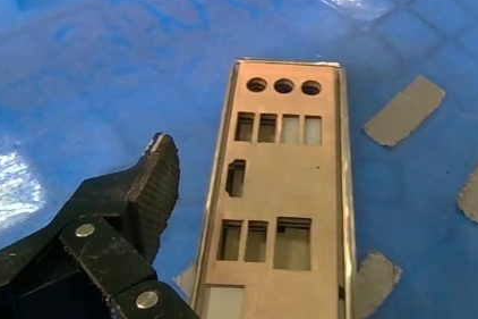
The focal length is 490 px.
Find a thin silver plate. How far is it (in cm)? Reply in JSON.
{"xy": [281, 200], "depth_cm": 17.0}
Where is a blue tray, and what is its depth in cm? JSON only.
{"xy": [114, 40], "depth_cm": 22.8}
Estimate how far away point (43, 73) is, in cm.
21.0
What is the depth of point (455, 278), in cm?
16.8
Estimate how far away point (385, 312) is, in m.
0.158
